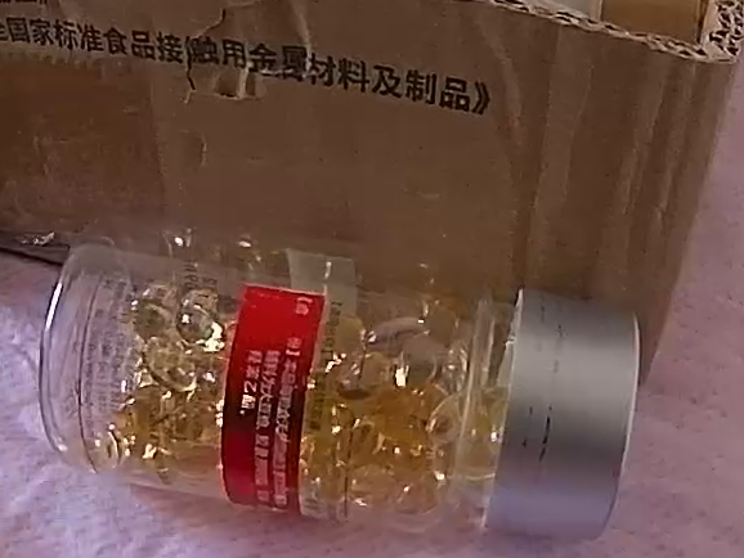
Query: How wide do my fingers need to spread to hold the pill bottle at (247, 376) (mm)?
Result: 37mm
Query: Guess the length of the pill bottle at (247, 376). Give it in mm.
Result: 94mm
